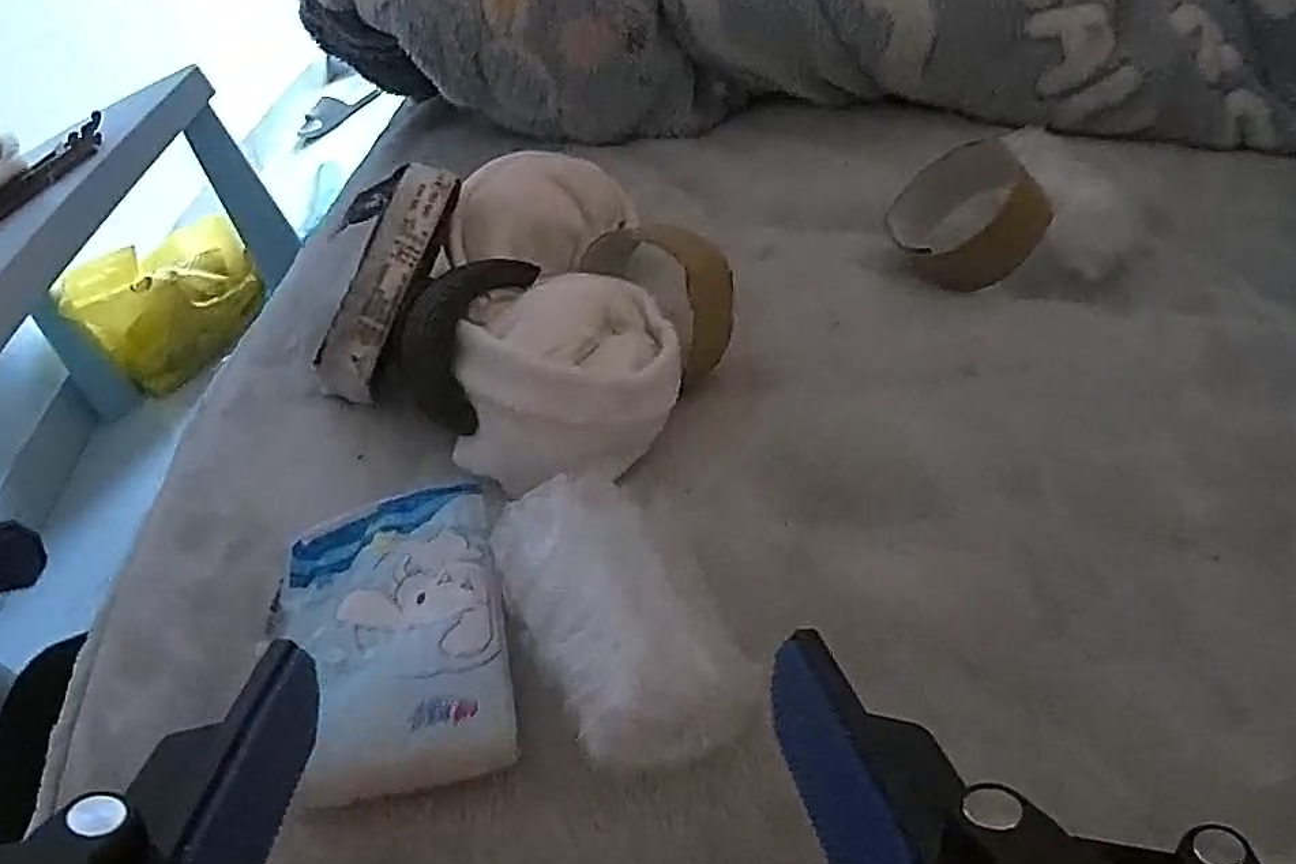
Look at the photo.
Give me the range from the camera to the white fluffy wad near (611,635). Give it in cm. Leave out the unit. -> 14.8
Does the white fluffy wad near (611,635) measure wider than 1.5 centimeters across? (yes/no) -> yes
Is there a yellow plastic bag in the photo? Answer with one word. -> Yes
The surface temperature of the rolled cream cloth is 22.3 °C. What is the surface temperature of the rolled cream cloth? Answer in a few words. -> 22.3 °C
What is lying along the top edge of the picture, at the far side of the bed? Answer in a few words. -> a fluffy grey patterned blanket
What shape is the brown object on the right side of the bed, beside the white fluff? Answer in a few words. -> a ring
